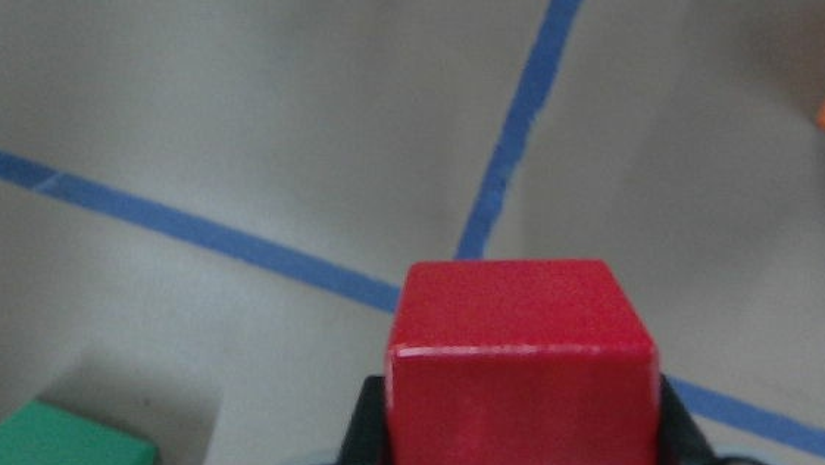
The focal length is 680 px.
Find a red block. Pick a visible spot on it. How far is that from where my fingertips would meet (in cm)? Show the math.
Where the fingertips would meet: at (512, 411), depth ≈ 16.0 cm
Red block: at (521, 380), depth ≈ 12.8 cm
Forward = object depth − fingertip depth = 12.8 − 16.0 = -3.2 cm
Right of the fingertips ≈ -0.1 cm
Down from the fingertips ≈ -1.7 cm
Total distance = √(forward² + right² + down²) = √((-3.2)² + (-0.1)² + (-1.7)²) = 3.6 cm
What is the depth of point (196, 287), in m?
0.248
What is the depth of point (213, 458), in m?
0.261
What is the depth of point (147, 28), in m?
0.232
